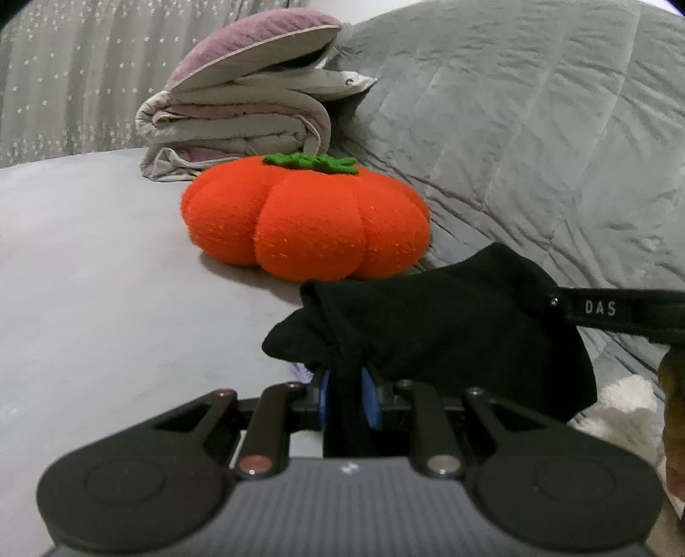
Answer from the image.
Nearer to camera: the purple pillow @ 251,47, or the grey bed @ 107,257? Should be the grey bed.
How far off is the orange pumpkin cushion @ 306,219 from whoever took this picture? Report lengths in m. Depth: 0.343 m.
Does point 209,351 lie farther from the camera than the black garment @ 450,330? Yep.
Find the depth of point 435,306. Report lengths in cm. The camera is 16.8 cm from point 435,306.
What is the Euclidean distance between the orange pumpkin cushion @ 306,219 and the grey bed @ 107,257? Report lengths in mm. Roughly 307 mm in a straight line.
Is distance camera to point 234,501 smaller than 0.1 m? Yep.
